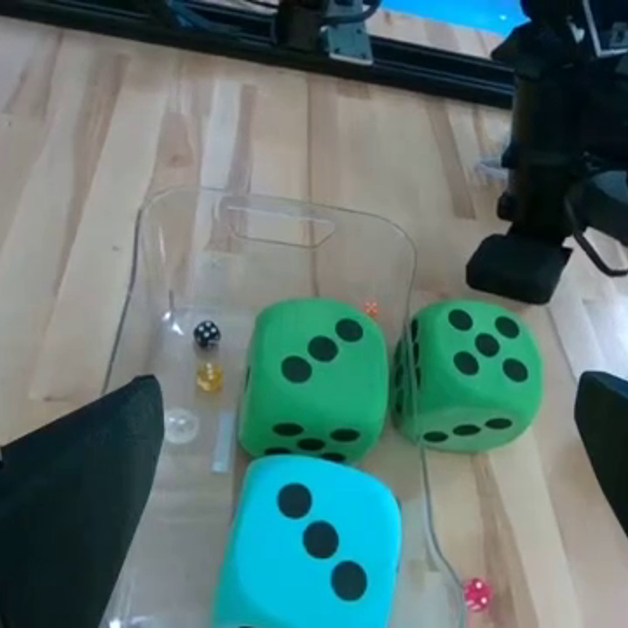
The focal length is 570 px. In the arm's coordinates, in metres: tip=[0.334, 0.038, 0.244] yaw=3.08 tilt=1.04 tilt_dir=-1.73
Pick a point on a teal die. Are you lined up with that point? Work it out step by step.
Teal die: at (313, 550)
Where the gripper would land if it went straight down: (286, 603)
Error right in the image ≈ 0.011 m
Error up in the image ≈ 0.023 m
Image right, in the arm's axes = (cos(yaw), sin(yaw)) = (cos(3.08), sin(3.08)) = (-0.998, 0.062)
Image up, in the arm's axes = (-sin(yaw), cos(yaw)) = (-0.062, -0.998)
Move = error right × image right + error up × image up = 0.011 × (-0.998, 0.062) + 0.023 × (-0.062, -0.998) = (-0.012, -0.022) m
Target = tip + move = (0.334, 0.038) + (-0.012, -0.022) = (0.322, 0.016) m
Distance to move = √((-0.012)² + (-0.022)²) = 0.025 m
Lined up (within 0.02 m)? 0.025 ≥ 0.02, so no
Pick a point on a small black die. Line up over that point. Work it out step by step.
Small black die: at (208, 337)
Where the gripper would land if it went straight down: (286, 603)
Error right in the image ≈ -0.057 m
Error up in the image ≈ 0.178 m
Image right, in the arm's axes = (cos(yaw), sin(yaw)) = (cos(3.08), sin(3.08)) = (-0.998, 0.062)
Image up, in the arm's axes = (-sin(yaw), cos(yaw)) = (-0.062, -0.998)
Move = error right × image right + error up × image up = -0.057 × (-0.998, 0.062) + 0.178 × (-0.062, -0.998) = (0.046, -0.181) m
Target = tip + move = (0.334, 0.038) + (0.046, -0.181) = (0.380, -0.143) m
Distance to move = √(0.046² + (-0.181)²) = 0.187 m
Lined up already (within 0.02 m)? 0.187 ≥ 0.02, so no
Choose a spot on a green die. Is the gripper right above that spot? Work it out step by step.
Green die: at (318, 382)
Where the gripper would land if it went straight down: (286, 603)
Error right in the image ≈ 0.010 m
Error up in the image ≈ 0.110 m
Image right, in the arm's axes = (cos(yaw), sin(yaw)) = (cos(3.08), sin(3.08)) = (-0.998, 0.062)
Image up, in the arm's axes = (-sin(yaw), cos(yaw)) = (-0.062, -0.998)
Move = error right × image right + error up × image up = 0.010 × (-0.998, 0.062) + 0.110 × (-0.062, -0.998) = (-0.017, -0.109) m
Target = tip + move = (0.334, 0.038) + (-0.017, -0.109) = (0.317, -0.071) m
Distance to move = √((-0.017)² + (-0.109)²) = 0.110 m
Lined up (within 0.02 m)? 0.110 ≥ 0.02, so no
